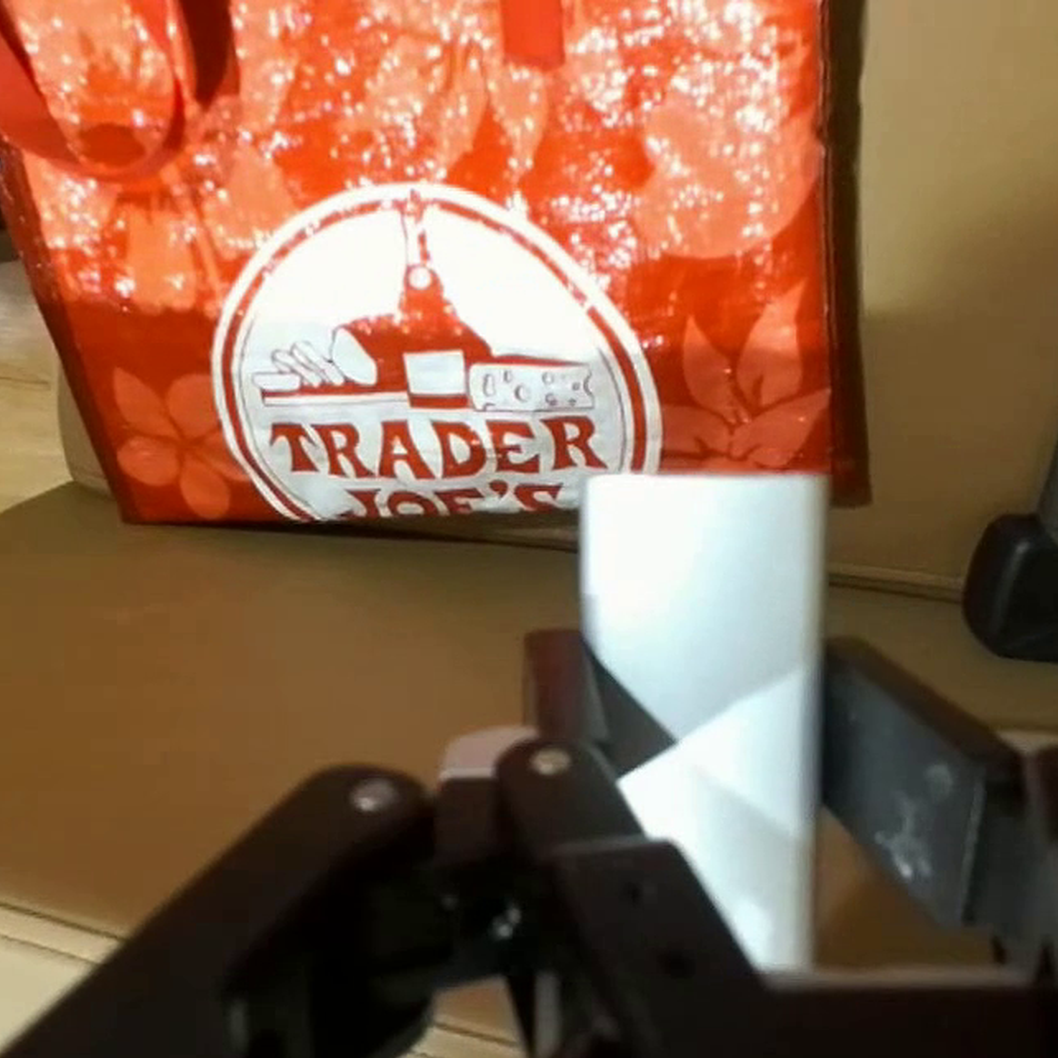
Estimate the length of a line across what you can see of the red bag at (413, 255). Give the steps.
Physical size ≈ 28.9 cm
Edges: (28, 260), (850, 251)
Size in the image = sqrt((850 - 28)^2 + (260 - 251)^2) = 822 px
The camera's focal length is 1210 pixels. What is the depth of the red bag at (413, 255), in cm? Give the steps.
Depth = focal length * physical size / size in the image = 1210 * 28.9 / 822 = 42.5 cm
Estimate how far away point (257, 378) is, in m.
0.435
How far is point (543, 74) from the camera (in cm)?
35.7
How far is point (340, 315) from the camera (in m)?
0.415
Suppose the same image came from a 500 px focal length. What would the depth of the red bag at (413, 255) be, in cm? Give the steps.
Depth = focal length * physical size / size in the image = 500 * 28.9 / 822 = 17.6 cm
